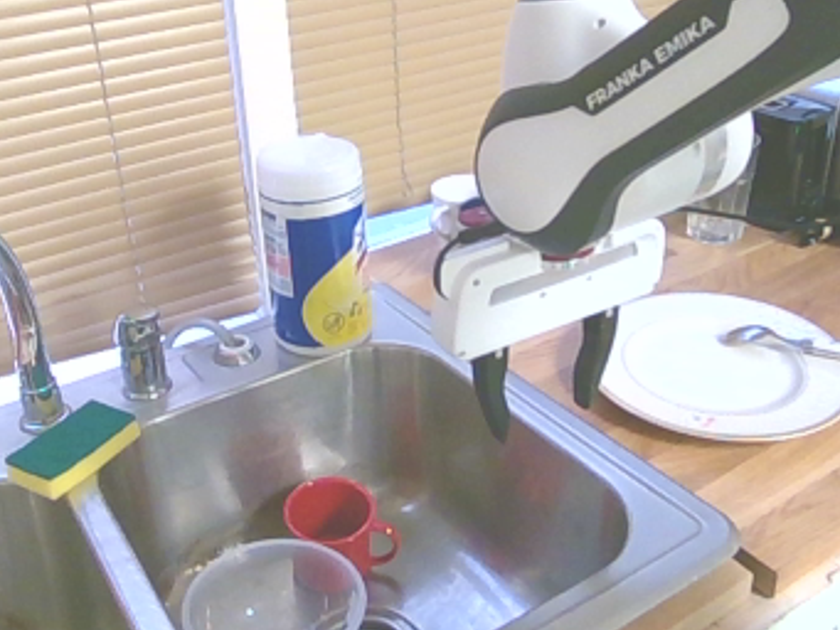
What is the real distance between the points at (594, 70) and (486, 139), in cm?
8.5
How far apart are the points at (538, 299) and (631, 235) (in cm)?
8.7
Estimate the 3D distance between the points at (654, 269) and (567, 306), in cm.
8.6
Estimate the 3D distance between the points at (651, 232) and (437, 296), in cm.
17.8
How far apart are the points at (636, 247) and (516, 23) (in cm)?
21.6
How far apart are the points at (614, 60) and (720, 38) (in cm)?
5.9
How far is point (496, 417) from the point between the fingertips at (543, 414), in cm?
5.4
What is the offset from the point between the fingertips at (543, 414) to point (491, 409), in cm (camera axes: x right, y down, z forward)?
-4.6, -1.0, -2.9
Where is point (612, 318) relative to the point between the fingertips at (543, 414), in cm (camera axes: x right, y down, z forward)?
5.2, -8.1, -1.7
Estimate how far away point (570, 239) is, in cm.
54.5
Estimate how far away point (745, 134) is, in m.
0.586
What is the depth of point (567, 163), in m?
0.522
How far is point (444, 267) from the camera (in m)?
0.680
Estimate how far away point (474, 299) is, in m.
0.684
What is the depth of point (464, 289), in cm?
67.8
